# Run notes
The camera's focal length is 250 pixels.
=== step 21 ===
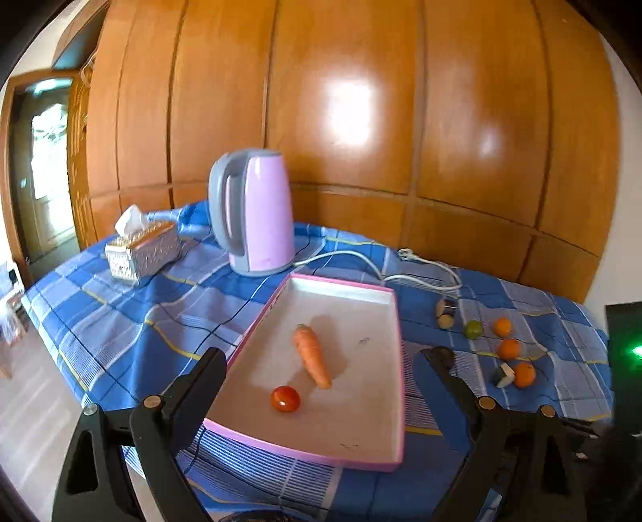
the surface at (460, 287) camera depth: 0.473 m.
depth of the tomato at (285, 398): 0.219 m.
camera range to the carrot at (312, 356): 0.272 m.
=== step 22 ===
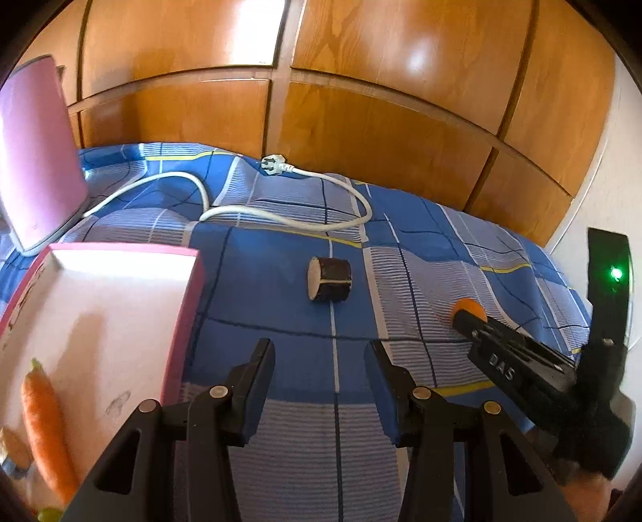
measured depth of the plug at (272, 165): 0.330 m.
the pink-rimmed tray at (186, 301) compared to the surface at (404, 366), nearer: The pink-rimmed tray at (186, 301).
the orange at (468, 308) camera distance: 0.185 m.
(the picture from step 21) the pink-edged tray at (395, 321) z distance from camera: 0.339 m.
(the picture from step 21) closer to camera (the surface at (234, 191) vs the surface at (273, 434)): The surface at (273, 434).
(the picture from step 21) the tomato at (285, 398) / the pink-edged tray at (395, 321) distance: 0.194 m.
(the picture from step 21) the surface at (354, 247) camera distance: 0.608 m.
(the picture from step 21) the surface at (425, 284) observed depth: 0.443 m.
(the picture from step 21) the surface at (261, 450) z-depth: 0.187 m.
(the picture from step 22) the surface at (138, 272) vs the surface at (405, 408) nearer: The surface at (405, 408).
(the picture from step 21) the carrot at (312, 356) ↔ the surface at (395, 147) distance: 0.495 m.
